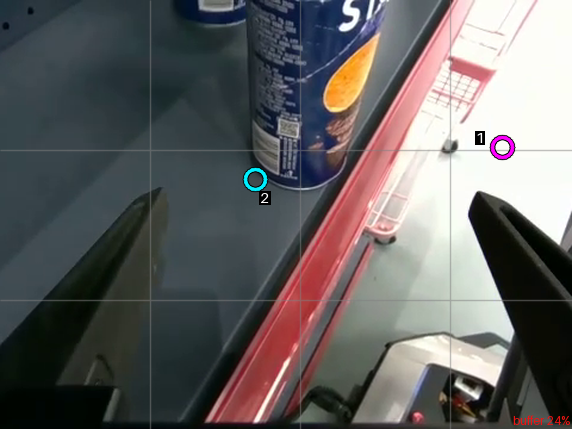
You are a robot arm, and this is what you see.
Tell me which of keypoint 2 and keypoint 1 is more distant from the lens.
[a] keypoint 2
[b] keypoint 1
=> b
